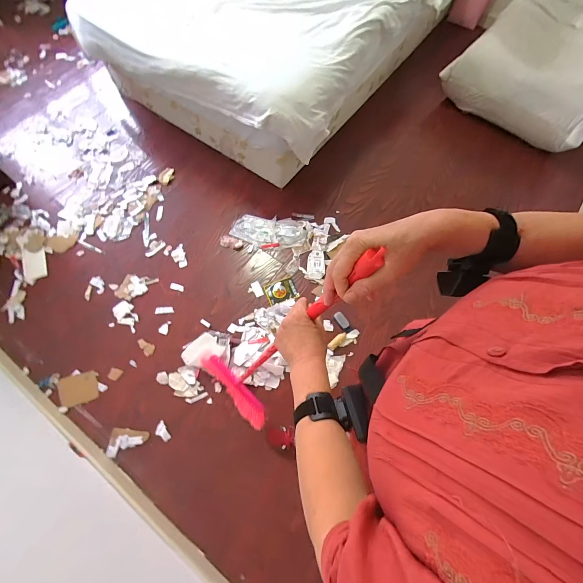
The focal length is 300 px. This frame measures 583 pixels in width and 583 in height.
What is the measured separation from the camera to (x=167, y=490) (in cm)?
100.7

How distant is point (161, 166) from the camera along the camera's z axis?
152.4 cm

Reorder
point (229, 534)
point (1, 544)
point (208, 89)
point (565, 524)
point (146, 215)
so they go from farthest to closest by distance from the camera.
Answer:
1. point (146, 215)
2. point (208, 89)
3. point (229, 534)
4. point (1, 544)
5. point (565, 524)

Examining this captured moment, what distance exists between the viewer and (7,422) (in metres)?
0.964

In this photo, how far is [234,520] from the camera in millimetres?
1013

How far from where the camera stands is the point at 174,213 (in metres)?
1.439

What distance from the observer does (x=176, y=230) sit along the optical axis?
138.5 centimetres

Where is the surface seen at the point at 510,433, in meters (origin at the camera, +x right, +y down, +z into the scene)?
(0.134, 0.087, 0.192)

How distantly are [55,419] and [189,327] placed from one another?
542 millimetres

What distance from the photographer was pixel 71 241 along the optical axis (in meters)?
1.333

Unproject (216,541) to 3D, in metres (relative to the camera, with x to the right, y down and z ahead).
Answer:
(-0.241, 0.802, 0.974)

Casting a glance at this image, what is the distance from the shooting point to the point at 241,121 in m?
1.199

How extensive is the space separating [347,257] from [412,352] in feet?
0.391

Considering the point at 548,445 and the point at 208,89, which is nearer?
the point at 548,445

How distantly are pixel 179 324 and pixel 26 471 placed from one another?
629 mm

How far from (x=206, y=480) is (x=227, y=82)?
143.6 cm

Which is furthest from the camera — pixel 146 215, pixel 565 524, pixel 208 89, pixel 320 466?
pixel 146 215

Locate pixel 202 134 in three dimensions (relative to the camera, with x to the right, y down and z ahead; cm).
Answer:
(-44.5, -78.1, 150.1)

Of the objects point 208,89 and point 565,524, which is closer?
point 565,524

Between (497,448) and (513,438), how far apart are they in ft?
0.036

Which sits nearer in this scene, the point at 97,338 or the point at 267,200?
the point at 97,338

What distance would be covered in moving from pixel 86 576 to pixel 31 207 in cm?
145.4

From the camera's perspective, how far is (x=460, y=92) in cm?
155.6
